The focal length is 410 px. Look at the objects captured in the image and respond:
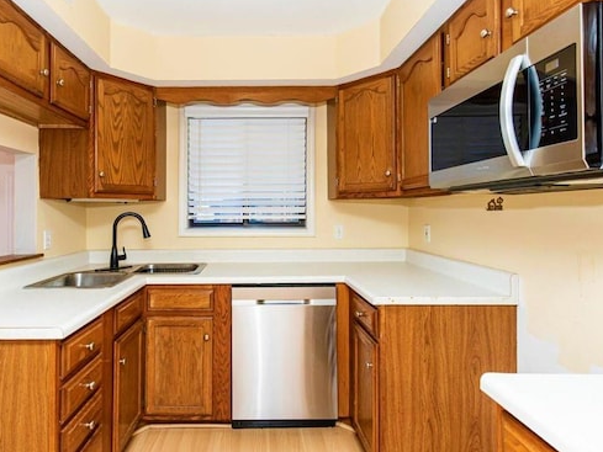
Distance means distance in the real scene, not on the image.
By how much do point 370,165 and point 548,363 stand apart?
1.34 metres

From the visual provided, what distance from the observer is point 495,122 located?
4.26 ft

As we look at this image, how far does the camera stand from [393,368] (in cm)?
187

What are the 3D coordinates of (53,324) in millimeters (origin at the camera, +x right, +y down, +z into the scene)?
(-839, 334, 1341)

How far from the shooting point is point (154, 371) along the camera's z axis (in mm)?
2364

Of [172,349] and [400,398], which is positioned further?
[172,349]

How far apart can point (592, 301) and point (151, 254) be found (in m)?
2.53

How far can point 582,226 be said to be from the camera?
1.49 m

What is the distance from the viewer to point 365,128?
2523 millimetres

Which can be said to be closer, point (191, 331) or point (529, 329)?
point (529, 329)

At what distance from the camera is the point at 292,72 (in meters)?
2.56

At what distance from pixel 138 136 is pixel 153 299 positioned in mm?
1022

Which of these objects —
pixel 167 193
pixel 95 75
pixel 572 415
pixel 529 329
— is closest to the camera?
pixel 572 415

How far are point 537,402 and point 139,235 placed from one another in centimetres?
264

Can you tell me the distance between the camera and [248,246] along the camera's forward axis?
9.87 ft

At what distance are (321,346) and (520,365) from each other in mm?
1022

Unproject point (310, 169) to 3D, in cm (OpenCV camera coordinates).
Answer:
(6, -42, 305)

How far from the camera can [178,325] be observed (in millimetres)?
2381

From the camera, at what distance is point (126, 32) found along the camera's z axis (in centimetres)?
234

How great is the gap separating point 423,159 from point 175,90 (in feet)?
5.27

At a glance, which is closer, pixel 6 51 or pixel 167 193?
pixel 6 51

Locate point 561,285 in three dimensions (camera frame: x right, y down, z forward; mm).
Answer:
(955, 218, 1595)

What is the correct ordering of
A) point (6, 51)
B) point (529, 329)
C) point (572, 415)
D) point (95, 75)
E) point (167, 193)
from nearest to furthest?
point (572, 415) → point (6, 51) → point (529, 329) → point (95, 75) → point (167, 193)
